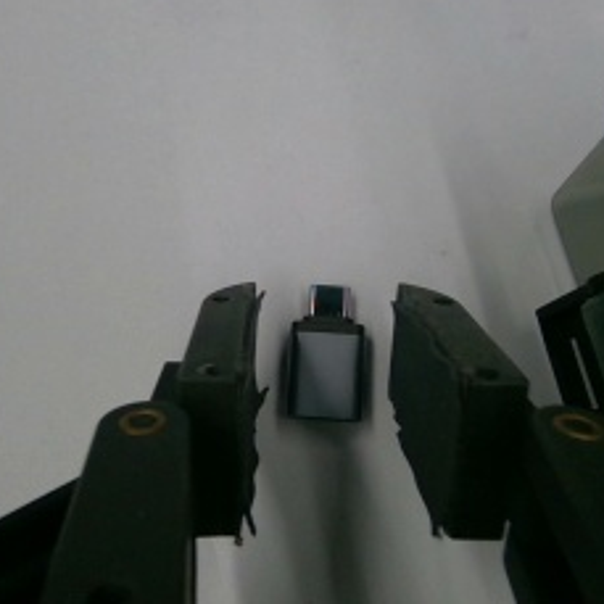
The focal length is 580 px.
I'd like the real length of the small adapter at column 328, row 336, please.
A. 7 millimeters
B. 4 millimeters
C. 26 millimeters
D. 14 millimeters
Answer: C
